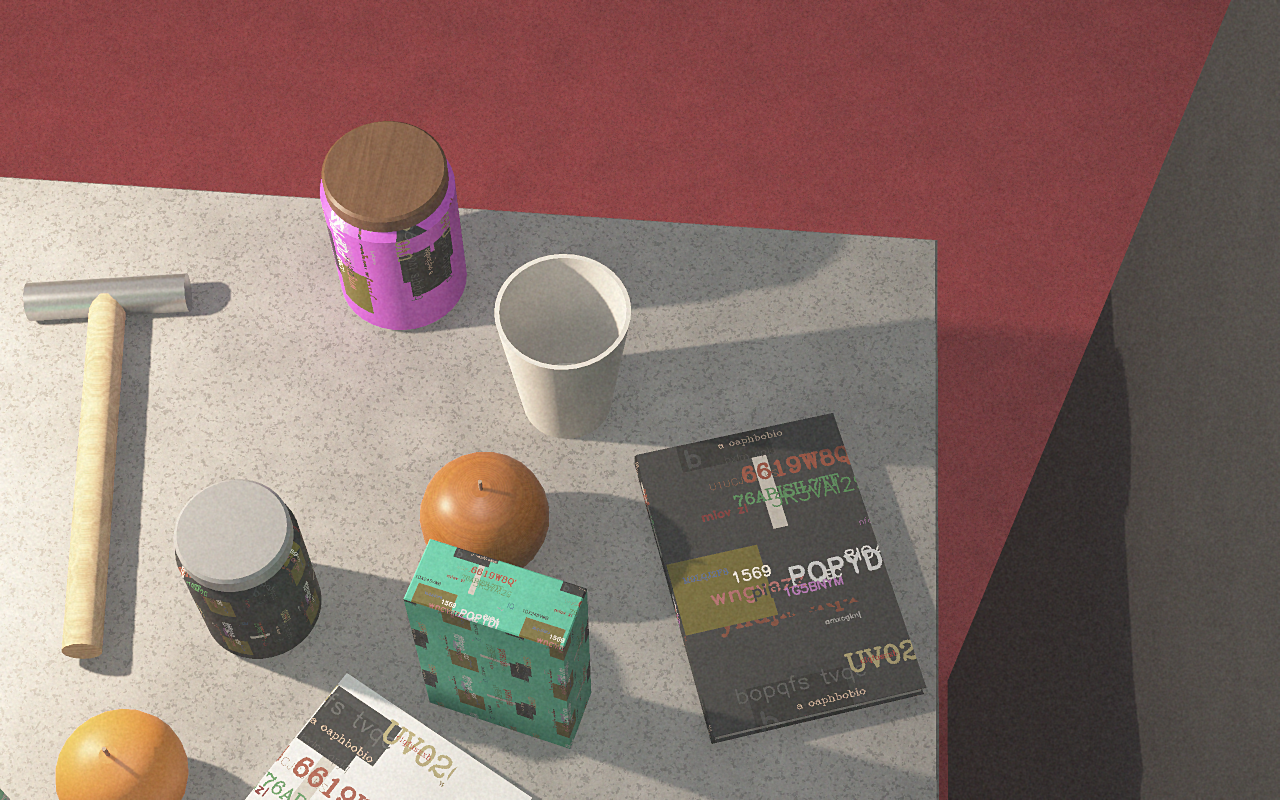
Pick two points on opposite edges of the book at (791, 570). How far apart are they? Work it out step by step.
Actual span ≈ 13.9 cm
Endpoints: (673, 603), (878, 547)
Apparent span = √((878 − 673)² + (603 − 547)²) = 213 px
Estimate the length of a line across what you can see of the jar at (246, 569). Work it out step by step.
Actual span ≈ 7.2 cm
Endpoints: (192, 596), (303, 541)
Apparent span = √((303 − 192)² + (596 − 541)²) = 124 px
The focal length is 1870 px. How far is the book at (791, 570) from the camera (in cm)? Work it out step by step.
Distance = focal length × actual span / apparent span = 1870 × 13.9 / 213 = 122.0 cm
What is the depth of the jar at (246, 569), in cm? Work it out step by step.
Distance = focal length × actual span / apparent span = 1870 × 7.2 / 124 = 108.6 cm
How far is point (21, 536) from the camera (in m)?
1.22
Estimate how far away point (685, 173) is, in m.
2.46
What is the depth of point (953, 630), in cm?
213.9
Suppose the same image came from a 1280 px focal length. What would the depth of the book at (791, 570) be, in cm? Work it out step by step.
Distance = focal length × actual span / apparent span = 1280 × 13.9 / 213 = 83.5 cm
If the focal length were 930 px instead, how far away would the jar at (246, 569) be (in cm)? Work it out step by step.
Distance = focal length × actual span / apparent span = 930 × 7.2 / 124 = 54.0 cm
